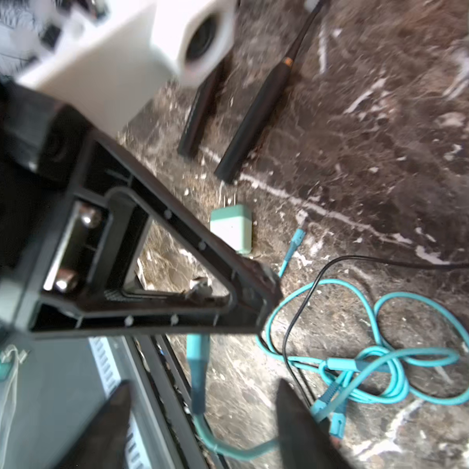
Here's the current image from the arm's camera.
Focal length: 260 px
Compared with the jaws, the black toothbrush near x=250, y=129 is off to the right.
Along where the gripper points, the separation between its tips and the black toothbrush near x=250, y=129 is 10 inches.
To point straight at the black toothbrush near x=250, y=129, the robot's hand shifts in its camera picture up.
